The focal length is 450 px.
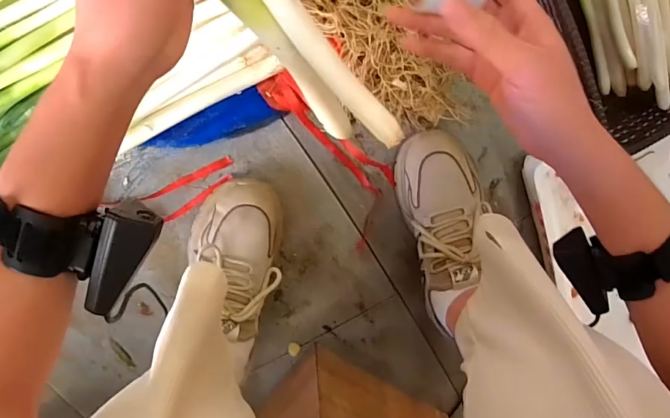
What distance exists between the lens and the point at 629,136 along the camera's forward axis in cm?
49.4

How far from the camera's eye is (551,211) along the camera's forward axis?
56.0 cm

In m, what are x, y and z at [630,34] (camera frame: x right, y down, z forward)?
(0.388, -0.238, 0.462)

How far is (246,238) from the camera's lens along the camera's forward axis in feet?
1.715

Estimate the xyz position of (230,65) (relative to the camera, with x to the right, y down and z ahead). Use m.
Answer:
(-0.112, -0.165, 0.484)

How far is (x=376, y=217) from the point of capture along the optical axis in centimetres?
59.4

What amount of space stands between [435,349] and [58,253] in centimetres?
60.4

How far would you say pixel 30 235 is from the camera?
19.9 cm

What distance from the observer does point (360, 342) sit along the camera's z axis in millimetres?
653

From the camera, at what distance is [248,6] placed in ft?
0.814

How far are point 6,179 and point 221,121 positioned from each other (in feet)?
1.113

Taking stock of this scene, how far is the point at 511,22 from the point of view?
26.1cm

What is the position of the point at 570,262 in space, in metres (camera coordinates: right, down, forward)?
(0.187, 0.035, 0.319)

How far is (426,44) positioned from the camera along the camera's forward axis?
29.8 cm
